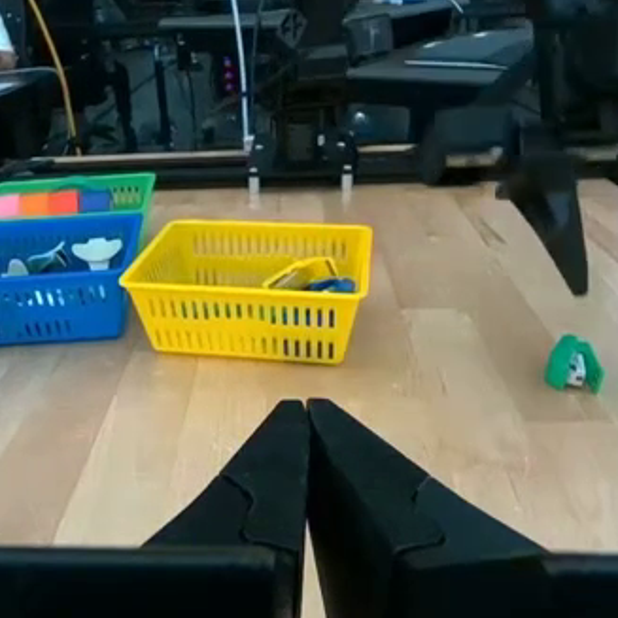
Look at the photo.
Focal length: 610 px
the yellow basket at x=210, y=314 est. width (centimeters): 14
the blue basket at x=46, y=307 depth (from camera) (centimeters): 41
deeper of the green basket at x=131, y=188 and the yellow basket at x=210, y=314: green basket
